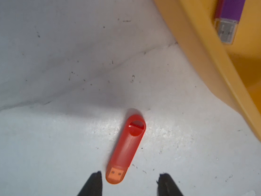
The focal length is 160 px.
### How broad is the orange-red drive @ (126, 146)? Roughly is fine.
A grasp on the orange-red drive @ (126, 146) requires a jaw opening of about 2 centimetres.

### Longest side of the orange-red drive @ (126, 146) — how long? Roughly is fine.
The actual length of the orange-red drive @ (126, 146) is close to 7 centimetres.

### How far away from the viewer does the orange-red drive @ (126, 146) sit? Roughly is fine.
The range from the camera to the orange-red drive @ (126, 146) is 13 centimetres.

